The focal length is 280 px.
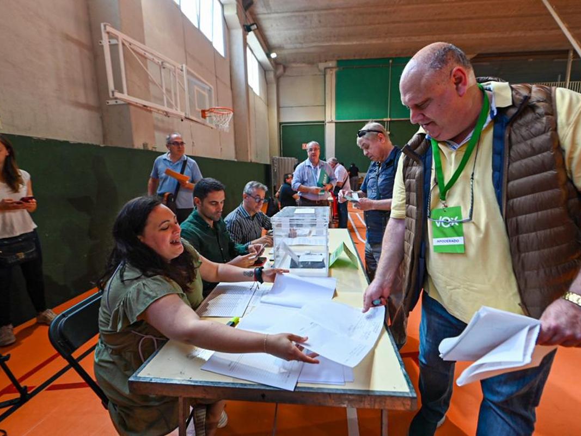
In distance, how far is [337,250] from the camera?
1.71 m

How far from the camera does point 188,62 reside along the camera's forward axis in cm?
539

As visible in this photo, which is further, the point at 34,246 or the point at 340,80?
the point at 340,80

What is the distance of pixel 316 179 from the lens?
4.08 m

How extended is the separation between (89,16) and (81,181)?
76.8 inches

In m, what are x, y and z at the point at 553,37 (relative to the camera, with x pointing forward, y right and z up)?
(8.43, 8.38, 5.74)

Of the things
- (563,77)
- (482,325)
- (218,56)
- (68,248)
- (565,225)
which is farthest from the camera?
(563,77)

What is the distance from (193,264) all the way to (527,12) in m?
10.8

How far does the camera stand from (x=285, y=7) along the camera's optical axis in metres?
7.16

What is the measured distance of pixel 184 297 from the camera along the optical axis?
1.06m

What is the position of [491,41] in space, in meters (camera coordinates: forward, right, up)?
(8.81, 6.64, 5.79)

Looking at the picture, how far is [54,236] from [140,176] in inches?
48.3

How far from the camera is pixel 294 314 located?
0.98 meters

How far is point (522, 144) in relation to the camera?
29.5 inches

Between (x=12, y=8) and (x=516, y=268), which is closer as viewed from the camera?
(x=516, y=268)

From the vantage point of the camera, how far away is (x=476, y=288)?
0.86 m

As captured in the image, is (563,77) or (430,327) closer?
(430,327)

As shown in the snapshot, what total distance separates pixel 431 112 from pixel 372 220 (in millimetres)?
1498

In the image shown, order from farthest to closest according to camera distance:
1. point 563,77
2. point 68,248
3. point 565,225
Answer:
point 563,77 > point 68,248 > point 565,225

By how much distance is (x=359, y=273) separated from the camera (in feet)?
4.90

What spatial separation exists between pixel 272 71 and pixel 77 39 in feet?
28.4

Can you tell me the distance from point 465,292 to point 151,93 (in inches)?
180

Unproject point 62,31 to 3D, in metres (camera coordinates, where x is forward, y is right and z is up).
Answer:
(2.93, -2.28, 1.87)
